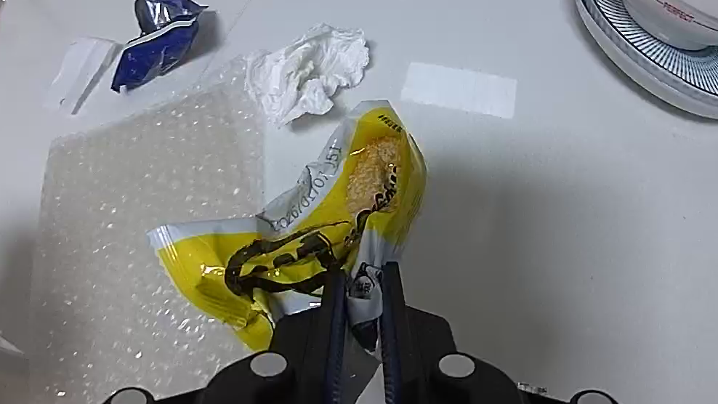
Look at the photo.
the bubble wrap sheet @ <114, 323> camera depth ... 22.7 cm.
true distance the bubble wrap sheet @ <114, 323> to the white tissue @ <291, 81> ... 18.7 cm.
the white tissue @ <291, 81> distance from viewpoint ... 27.4 cm.
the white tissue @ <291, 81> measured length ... 8.2 cm.
